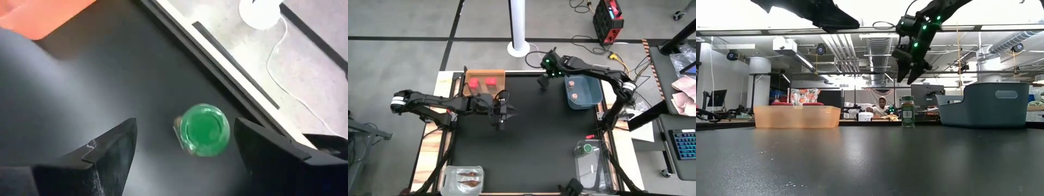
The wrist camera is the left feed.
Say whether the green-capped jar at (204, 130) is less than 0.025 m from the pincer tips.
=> nope
